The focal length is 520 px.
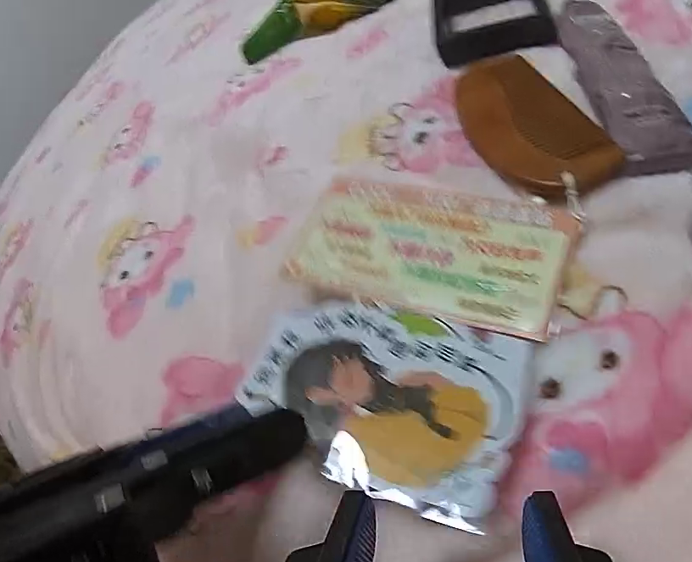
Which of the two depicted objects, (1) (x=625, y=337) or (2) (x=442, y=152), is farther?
(2) (x=442, y=152)

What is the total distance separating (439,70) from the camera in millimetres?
286

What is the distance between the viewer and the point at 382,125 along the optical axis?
0.277m

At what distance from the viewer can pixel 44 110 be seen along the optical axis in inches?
71.34

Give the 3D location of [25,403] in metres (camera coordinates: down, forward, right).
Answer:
(0.081, 0.348, -0.256)

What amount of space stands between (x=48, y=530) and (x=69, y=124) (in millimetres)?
734

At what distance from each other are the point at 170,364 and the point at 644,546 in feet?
0.735

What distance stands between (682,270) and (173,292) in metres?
0.249

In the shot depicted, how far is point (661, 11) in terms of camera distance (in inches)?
8.90

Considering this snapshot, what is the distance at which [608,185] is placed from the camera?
18.6 cm

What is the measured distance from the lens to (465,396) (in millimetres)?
159

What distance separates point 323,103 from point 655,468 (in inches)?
10.90

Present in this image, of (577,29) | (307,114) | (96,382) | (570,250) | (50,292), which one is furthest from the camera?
(50,292)

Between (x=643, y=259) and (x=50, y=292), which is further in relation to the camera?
(x=50, y=292)

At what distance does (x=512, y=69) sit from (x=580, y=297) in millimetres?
149

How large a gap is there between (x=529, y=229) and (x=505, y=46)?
0.467ft

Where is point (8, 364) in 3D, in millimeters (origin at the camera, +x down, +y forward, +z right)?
(58, 402, -313)

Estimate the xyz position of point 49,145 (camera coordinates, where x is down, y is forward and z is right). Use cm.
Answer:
(-21.4, 66.8, -44.2)

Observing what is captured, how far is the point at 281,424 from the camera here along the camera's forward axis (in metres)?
0.148

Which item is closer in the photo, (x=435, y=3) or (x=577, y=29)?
(x=577, y=29)

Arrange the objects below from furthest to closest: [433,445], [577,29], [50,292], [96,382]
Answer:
[50,292] → [96,382] → [577,29] → [433,445]

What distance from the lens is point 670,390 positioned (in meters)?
0.132

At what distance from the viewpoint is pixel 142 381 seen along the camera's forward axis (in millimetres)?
258
